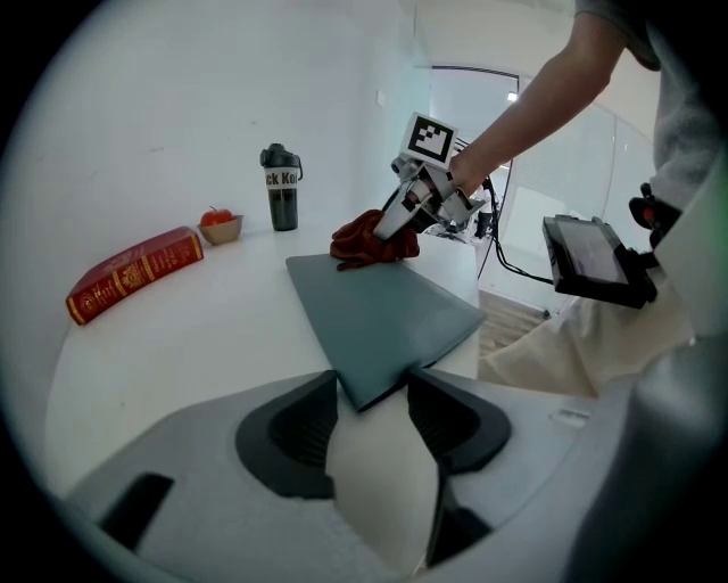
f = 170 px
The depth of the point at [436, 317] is 0.16 m.
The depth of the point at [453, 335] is 0.14 m.
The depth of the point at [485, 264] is 2.14 m.
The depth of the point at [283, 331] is 0.14 m.
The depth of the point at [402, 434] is 0.08 m.
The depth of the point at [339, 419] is 0.09 m.
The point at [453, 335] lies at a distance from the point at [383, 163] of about 1.29 m.
